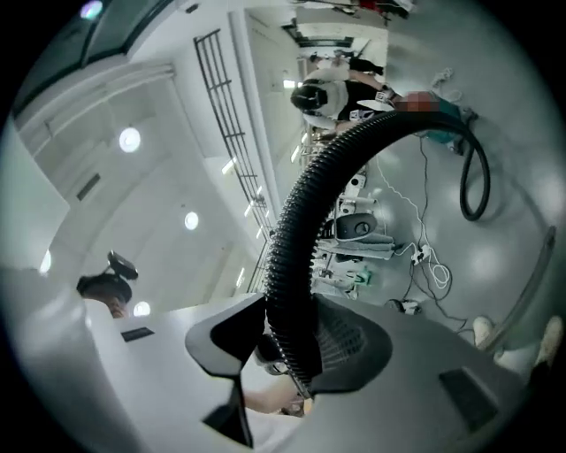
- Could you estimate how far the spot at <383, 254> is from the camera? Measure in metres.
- 1.444 metres
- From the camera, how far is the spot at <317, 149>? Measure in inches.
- 123.4 inches
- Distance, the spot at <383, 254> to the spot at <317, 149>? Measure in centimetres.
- 295.9 centimetres
